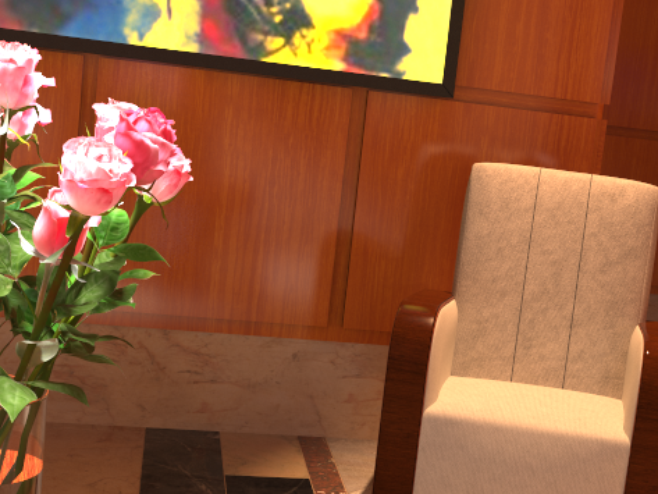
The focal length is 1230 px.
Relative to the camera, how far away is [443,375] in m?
3.29

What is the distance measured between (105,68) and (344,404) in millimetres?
1274

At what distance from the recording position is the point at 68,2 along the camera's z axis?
3638 millimetres

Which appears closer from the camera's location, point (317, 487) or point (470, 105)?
point (317, 487)

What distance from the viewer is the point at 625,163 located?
20.4 ft

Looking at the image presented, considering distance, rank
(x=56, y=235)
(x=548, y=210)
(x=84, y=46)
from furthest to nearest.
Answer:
(x=84, y=46) → (x=548, y=210) → (x=56, y=235)

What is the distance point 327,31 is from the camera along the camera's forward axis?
3.73 m

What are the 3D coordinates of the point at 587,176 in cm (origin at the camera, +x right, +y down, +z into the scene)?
(73, -20, 344)

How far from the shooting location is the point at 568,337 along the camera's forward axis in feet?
11.1

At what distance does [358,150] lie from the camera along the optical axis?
153 inches

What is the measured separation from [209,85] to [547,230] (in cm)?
112

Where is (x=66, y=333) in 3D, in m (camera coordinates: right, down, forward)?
(-0.23, 0.08, 1.11)

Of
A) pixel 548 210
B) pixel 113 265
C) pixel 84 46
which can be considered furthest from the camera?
pixel 84 46

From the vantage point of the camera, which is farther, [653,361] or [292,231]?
[292,231]

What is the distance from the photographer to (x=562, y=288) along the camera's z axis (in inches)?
133

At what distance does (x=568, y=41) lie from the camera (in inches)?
153

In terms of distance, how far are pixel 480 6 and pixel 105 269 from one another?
287 cm

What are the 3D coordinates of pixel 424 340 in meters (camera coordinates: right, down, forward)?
(0.24, 0.23, 3.07)

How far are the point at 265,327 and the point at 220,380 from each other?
0.22 metres

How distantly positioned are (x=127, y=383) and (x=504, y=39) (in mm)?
1592

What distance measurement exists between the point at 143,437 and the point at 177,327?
1.15 ft

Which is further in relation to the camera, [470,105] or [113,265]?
[470,105]

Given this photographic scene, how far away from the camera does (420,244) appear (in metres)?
3.92
